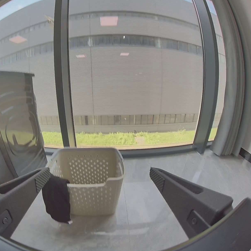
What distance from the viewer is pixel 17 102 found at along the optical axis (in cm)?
40.1

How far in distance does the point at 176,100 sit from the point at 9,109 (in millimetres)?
1325

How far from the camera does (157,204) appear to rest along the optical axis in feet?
2.107

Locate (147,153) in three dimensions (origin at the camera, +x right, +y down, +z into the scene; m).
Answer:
(0.240, 0.294, 1.148)

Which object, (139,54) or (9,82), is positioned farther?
(139,54)

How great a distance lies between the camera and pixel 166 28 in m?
0.760

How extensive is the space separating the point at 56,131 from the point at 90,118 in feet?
1.310

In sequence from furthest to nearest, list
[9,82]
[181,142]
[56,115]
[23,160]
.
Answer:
[181,142] → [56,115] → [23,160] → [9,82]

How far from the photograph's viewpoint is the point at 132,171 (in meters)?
0.940

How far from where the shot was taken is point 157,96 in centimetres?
98.1

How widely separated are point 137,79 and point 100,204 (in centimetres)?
92.0

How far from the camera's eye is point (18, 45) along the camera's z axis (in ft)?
1.714

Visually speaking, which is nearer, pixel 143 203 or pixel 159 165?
pixel 143 203

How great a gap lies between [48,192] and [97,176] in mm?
381

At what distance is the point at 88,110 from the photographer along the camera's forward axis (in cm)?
90.6

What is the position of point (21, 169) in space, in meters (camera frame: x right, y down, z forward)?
(-0.605, 0.295, 0.429)

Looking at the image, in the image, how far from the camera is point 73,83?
786mm
